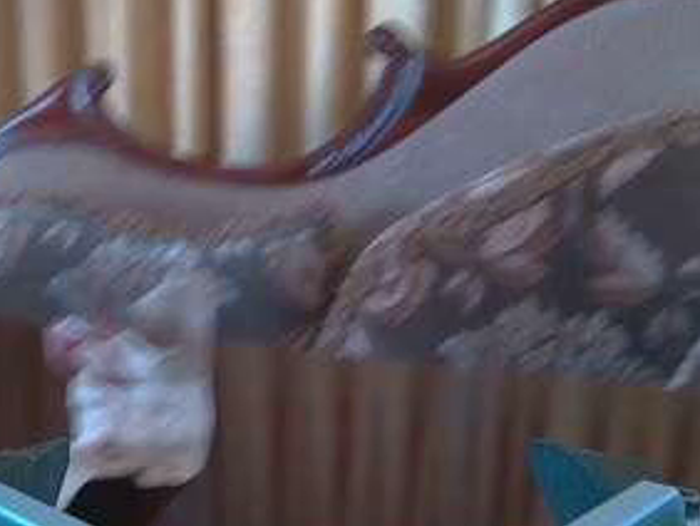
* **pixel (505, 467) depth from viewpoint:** 0.5 meters
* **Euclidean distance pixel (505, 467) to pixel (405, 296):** 1.0 meters
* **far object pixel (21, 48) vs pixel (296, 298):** pixel (21, 48)
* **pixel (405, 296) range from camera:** 1.5 meters
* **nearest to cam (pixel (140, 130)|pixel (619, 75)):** pixel (619, 75)
